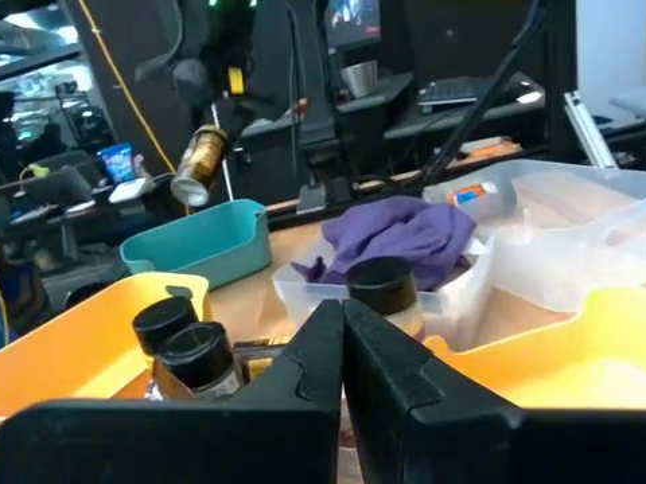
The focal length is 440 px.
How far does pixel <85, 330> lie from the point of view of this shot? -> 0.450 metres
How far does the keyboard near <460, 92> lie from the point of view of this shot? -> 1.081 metres
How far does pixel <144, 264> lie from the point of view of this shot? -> 0.560 metres
